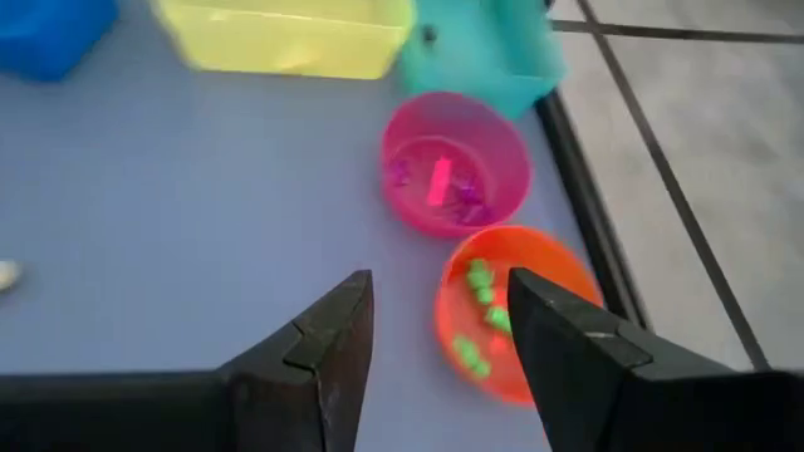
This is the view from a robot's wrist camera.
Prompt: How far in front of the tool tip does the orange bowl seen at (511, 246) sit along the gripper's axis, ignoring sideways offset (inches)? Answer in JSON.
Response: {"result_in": 7.3}

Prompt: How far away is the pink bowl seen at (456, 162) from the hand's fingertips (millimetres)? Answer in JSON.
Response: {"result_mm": 256}

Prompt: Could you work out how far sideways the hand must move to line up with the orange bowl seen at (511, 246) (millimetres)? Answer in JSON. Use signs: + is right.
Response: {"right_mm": 73}

